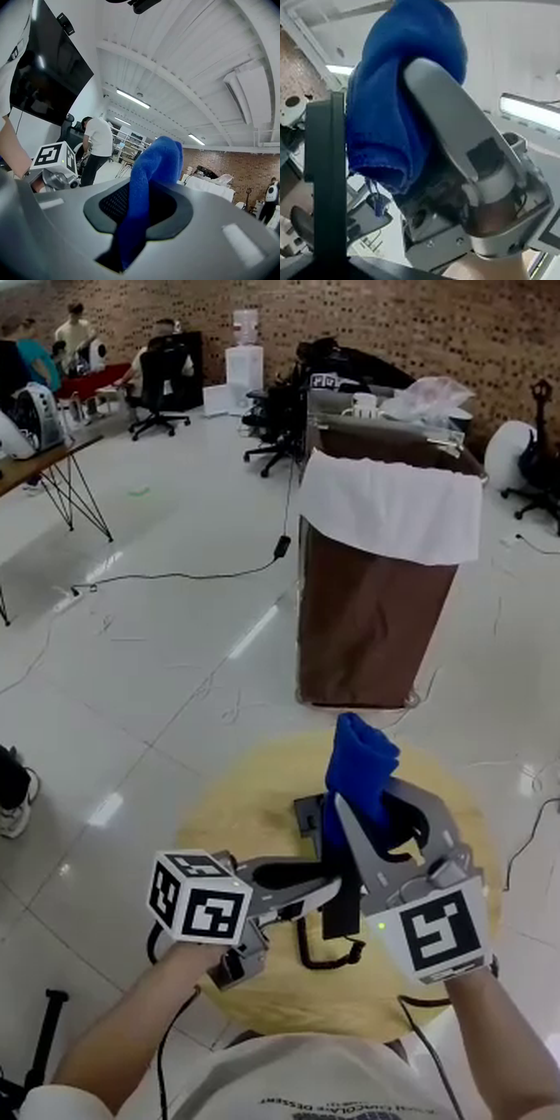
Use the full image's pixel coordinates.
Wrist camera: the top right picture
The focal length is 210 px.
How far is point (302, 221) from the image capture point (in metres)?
1.39

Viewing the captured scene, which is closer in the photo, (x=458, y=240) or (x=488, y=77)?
(x=458, y=240)

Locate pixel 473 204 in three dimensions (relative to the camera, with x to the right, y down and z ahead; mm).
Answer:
(40, 45, 154)

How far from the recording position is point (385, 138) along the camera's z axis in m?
0.11

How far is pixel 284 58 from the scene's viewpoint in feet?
11.32

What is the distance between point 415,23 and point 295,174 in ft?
7.72

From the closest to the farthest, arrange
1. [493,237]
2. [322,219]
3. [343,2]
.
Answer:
1. [322,219]
2. [493,237]
3. [343,2]

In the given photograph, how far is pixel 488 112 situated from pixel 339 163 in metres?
3.13

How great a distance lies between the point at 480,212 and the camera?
0.15 meters

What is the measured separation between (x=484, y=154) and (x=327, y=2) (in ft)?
11.49

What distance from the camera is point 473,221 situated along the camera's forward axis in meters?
0.15

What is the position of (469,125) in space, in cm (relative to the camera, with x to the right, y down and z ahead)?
(2.8, -0.9, 12.7)

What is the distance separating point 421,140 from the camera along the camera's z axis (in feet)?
0.43

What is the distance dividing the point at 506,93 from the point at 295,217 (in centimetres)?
214.6

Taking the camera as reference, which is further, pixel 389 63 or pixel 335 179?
pixel 389 63

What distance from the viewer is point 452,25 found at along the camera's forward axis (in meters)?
0.15

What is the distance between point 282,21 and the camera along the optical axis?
3.14 metres
